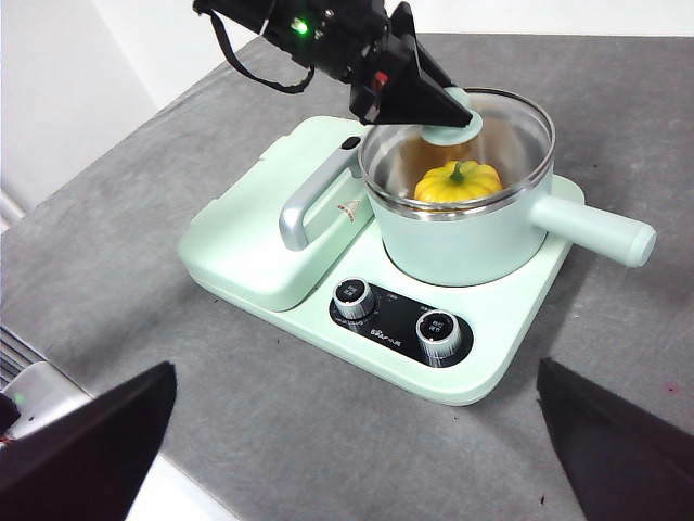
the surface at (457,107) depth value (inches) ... 14.4
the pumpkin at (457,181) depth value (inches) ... 17.1
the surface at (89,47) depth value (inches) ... 53.6
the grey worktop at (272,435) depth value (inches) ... 17.1
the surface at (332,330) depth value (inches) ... 16.7
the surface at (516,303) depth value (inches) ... 15.5
